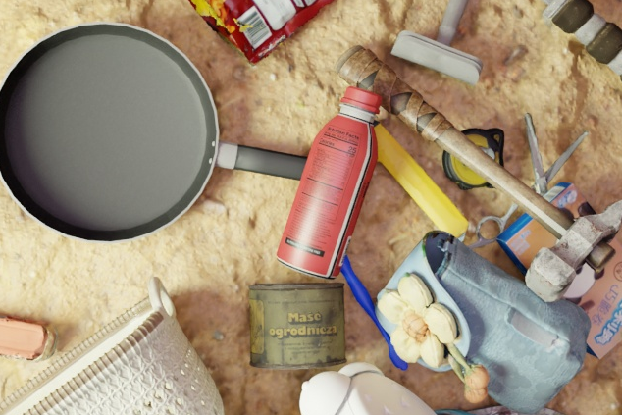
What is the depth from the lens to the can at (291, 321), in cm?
83.0
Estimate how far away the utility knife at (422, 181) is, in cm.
87.5
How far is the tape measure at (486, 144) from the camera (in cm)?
87.9
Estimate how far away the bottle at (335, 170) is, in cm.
83.9
